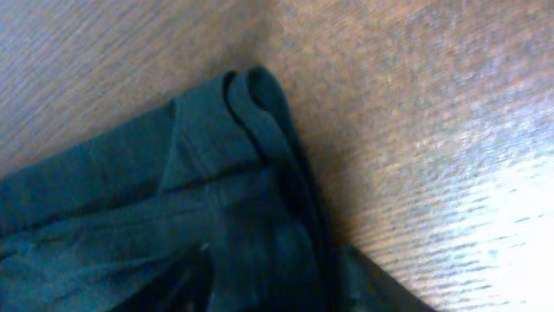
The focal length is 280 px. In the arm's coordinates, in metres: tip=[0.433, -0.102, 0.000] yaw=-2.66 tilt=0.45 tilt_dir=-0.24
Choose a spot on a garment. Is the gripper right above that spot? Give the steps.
Garment: pixel (164, 220)
Going straight down, the gripper lands at: (274, 257)
Error right in the image ≈ -0.046 m
Error up in the image ≈ 0.006 m
Image right, in the arm's axes = (cos(yaw), sin(yaw)) = (cos(-2.66), sin(-2.66)) = (-0.886, -0.463)
Image up, in the arm's axes = (-sin(yaw), cos(yaw)) = (0.463, -0.886)
Move = error right * image right + error up * image up = -0.046 * (-0.886, -0.463) + 0.006 * (0.463, -0.886) = (0.044, 0.016) m
Target = tip + move = (0.433, -0.102) + (0.044, 0.016) = (0.477, -0.086) m
Distance to move = sqrt(0.044^2 + 0.016^2) = 0.047 m
Lined up (within 0.02 m)? 0.047 >= 0.02, so no
